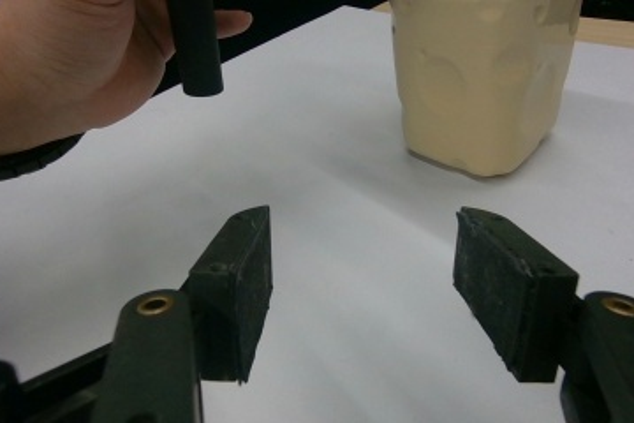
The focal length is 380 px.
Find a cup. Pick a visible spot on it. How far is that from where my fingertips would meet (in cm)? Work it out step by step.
Where the fingertips would meet: pixel (362, 233), depth ≈ 11.2 cm
Cup: pixel (485, 80), depth ≈ 18.9 cm
Forward = object depth − fingertip depth = 18.9 − 11.2 = 7.7 cm
Right of the fingertips ≈ 6.7 cm
Down from the fingertips ≈ -7.1 cm
Distance = √(forward² + right² + down²) = √(7.7² + 6.7² + (-7.1)²) = 12.4 cm
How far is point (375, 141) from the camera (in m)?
0.295
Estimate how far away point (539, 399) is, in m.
0.145
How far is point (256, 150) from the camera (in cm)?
32.3
